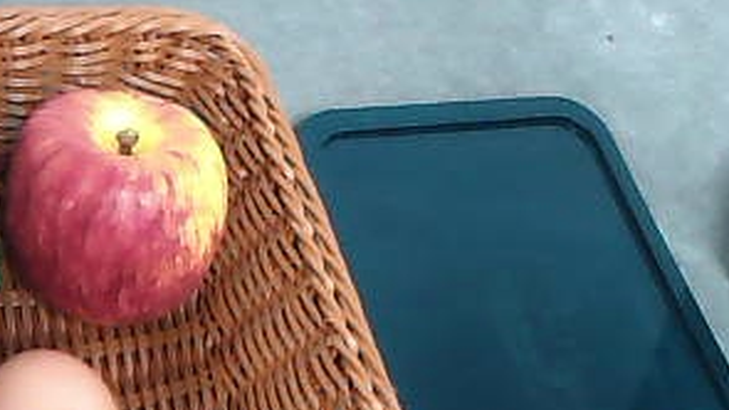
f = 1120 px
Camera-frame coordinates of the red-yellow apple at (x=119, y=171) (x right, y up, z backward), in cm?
(-8.2, 1.1, -34.0)
